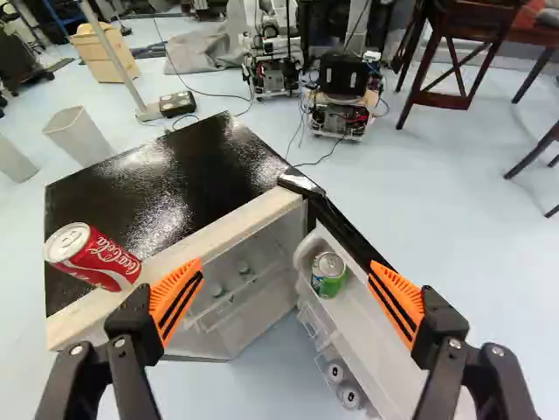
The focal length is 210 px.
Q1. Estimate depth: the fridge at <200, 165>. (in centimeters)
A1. 46.1 cm.

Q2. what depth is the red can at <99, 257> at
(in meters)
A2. 0.253 m.

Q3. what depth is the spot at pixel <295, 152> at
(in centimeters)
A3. 173.0 cm.

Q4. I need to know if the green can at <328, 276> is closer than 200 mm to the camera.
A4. No.

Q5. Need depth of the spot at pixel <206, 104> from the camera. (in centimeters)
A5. 230.7 cm.

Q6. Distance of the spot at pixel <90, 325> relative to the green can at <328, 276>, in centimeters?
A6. 36.3 cm.

